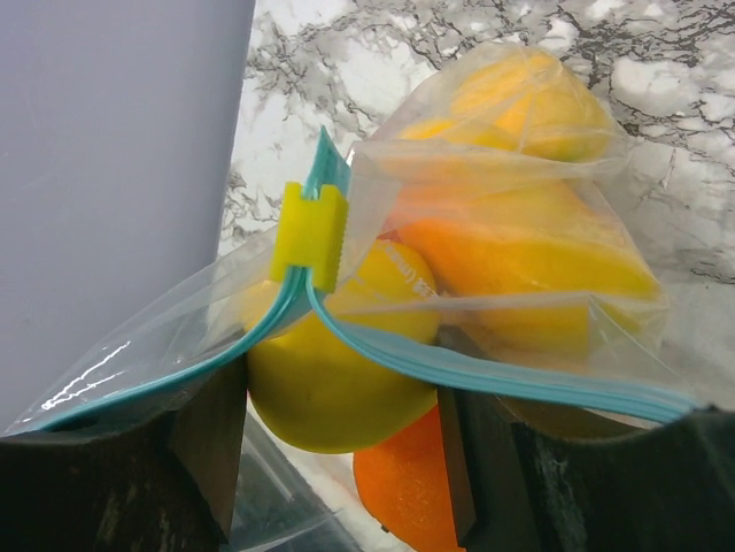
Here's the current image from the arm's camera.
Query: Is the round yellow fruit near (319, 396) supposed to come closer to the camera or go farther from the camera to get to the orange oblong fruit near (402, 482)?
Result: farther
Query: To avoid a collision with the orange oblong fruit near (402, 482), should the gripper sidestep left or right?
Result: left
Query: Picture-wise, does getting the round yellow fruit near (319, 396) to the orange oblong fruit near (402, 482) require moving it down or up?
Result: down
